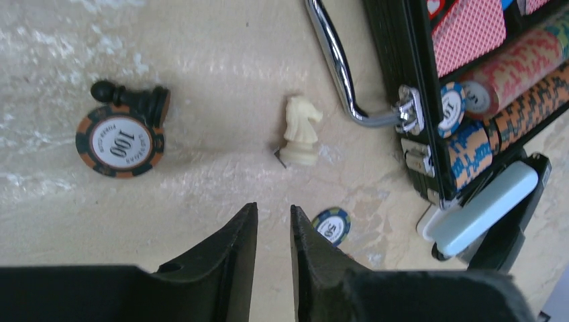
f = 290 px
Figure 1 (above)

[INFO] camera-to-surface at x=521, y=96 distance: 0.226 meters
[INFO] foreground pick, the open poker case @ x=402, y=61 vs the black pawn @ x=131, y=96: the black pawn
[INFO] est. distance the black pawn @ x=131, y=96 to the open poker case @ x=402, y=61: 0.149 meters
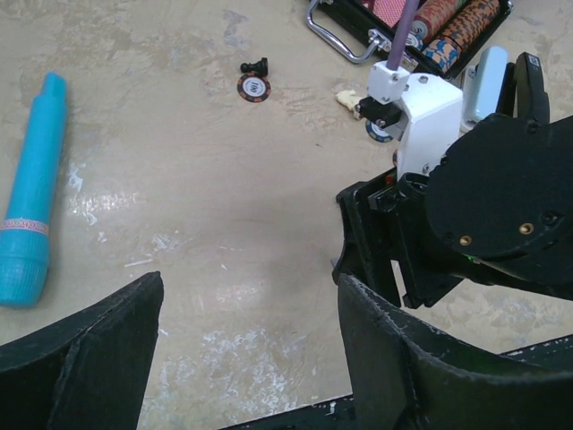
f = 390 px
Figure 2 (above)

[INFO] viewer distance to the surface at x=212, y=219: 0.392 meters
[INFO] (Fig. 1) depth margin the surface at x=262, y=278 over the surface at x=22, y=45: 0.104 meters
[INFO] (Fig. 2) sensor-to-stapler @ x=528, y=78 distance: 0.497 meters
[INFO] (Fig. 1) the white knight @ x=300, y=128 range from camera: 0.178 meters
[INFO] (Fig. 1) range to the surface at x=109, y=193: 0.154 meters
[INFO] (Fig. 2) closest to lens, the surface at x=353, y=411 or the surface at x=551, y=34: the surface at x=353, y=411
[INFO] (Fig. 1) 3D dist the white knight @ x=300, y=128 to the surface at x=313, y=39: 0.053 meters
